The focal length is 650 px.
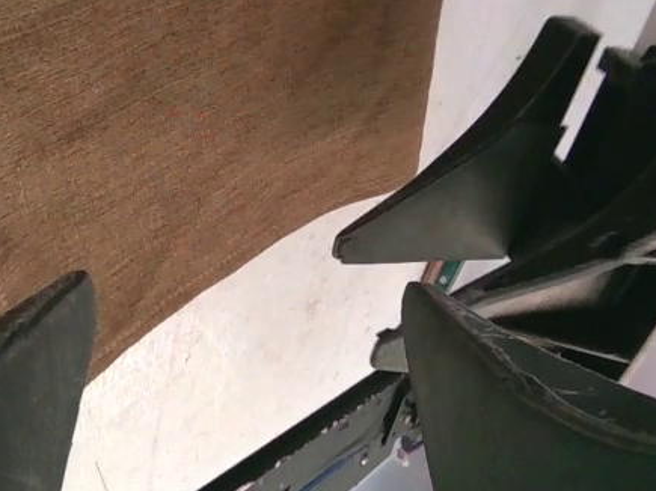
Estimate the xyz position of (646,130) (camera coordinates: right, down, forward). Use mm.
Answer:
(101, -37, 219)

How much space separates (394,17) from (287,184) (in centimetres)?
9.3

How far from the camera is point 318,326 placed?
0.404 metres

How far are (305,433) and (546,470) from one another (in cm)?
41.3

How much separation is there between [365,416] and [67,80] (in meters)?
0.429

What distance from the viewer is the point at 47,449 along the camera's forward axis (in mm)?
114

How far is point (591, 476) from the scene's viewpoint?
0.071 meters

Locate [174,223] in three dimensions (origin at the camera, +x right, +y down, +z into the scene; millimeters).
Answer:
(-60, -8, 246)

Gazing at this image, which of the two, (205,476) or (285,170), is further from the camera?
(205,476)

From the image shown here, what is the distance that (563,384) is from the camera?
3.55 inches

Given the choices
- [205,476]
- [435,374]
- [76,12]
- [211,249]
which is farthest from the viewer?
[205,476]

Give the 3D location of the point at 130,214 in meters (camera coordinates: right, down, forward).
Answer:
(-0.071, -0.011, 0.226)

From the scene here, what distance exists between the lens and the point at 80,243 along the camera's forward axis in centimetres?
21.3

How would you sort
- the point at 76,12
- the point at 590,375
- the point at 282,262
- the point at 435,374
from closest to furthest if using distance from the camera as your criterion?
1. the point at 590,375
2. the point at 435,374
3. the point at 76,12
4. the point at 282,262

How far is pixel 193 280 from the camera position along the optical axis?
10.65 inches

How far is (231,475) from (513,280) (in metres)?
0.273

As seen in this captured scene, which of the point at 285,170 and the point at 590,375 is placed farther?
the point at 285,170

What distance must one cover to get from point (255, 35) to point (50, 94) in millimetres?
85

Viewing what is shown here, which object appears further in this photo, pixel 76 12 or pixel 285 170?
pixel 285 170

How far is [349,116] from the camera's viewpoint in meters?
0.311

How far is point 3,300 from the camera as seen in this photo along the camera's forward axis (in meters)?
0.198

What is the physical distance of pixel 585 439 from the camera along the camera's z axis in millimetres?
72

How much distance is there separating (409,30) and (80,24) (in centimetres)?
18.7
